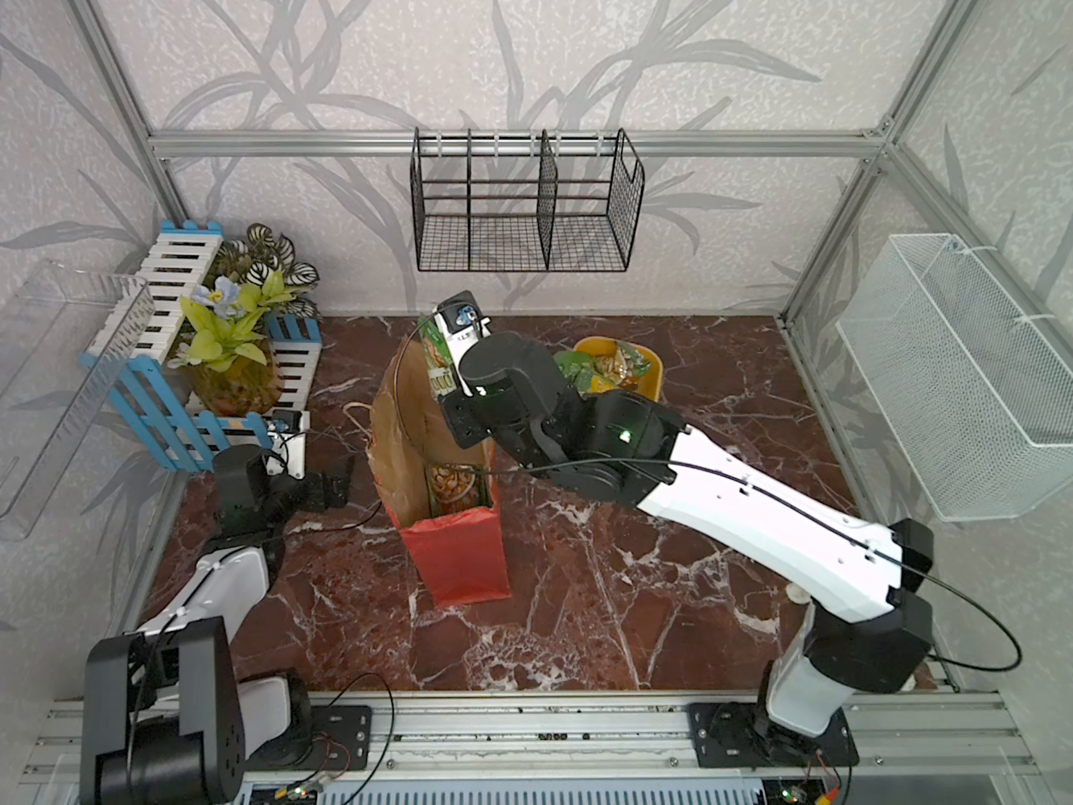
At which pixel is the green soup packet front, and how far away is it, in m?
(454, 487), 0.959 m
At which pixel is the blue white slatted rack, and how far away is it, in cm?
(129, 363), 79.3 cm
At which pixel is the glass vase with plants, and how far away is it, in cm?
(255, 272), 89.9 cm
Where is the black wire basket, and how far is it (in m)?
(480, 202), 1.083 m
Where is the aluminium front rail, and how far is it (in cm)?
(385, 737), 75.8 cm
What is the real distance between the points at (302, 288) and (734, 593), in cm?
79.9
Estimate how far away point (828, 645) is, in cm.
46.2
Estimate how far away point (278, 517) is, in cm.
74.5
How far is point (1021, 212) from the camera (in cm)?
75.5
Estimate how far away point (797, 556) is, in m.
0.431
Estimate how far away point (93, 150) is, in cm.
86.5
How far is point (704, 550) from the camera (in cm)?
91.9
